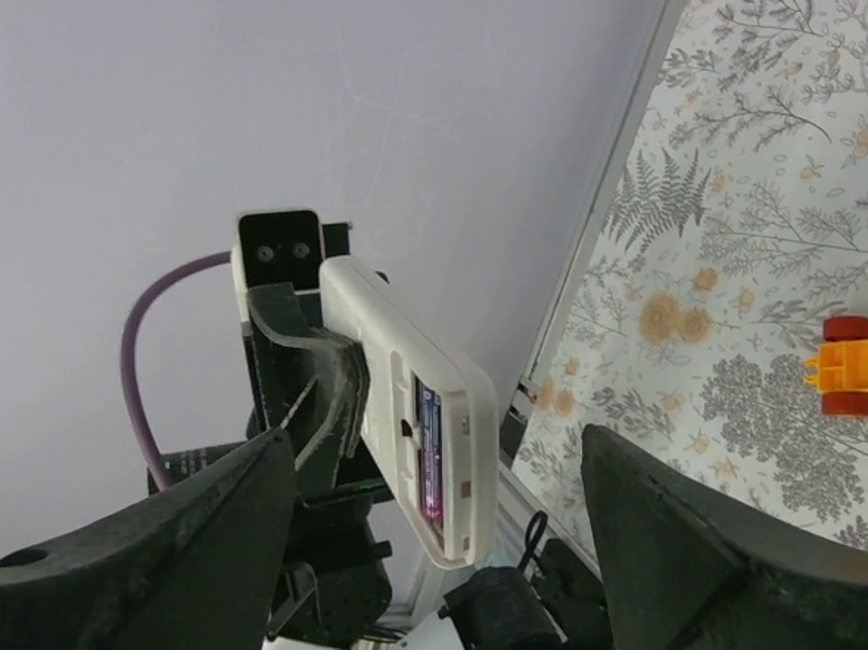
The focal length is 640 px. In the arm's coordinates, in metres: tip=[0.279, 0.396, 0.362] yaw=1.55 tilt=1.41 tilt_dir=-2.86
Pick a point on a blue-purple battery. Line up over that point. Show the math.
Blue-purple battery: at (428, 398)
Going straight down, the gripper lands at: (437, 439)
Error right in the image ≈ 0.003 m
Error up in the image ≈ 0.009 m
Image right, in the arm's axes = (cos(yaw), sin(yaw)) = (cos(1.55), sin(1.55)) = (0.021, 1.000)
Image up, in the arm's axes = (-sin(yaw), cos(yaw)) = (-1.000, 0.021)
Move = error right * image right + error up * image up = 0.003 * (0.021, 1.000) + 0.009 * (-1.000, 0.021) = (-0.009, 0.003) m
Target = tip + move = (0.279, 0.396) + (-0.009, 0.003) = (0.270, 0.399) m
Distance to move = sqrt((-0.009)^2 + 0.003^2) = 0.009 m
Lined up to begin with (within 0.02 m)? 0.009 < 0.02, so yes
